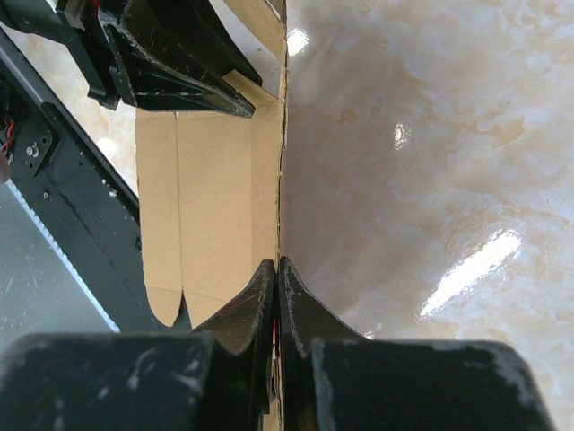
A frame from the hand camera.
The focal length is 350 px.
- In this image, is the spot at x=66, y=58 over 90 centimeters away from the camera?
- No.
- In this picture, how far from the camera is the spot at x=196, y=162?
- About 33 centimeters.
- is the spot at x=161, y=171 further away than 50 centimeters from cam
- No.
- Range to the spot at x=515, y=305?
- About 25 centimeters.
